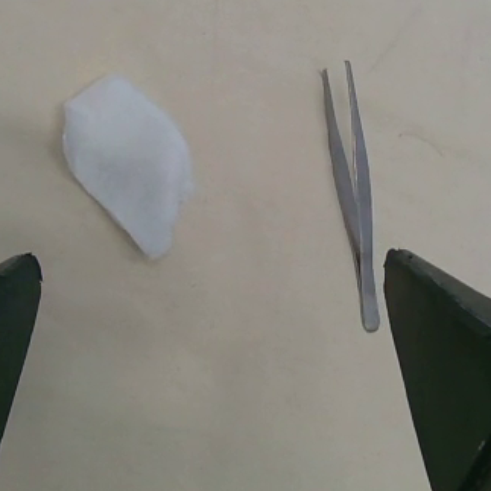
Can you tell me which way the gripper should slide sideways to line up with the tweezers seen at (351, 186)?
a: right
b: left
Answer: a: right
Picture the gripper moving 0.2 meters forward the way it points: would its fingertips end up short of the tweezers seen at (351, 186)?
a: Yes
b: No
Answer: b: No
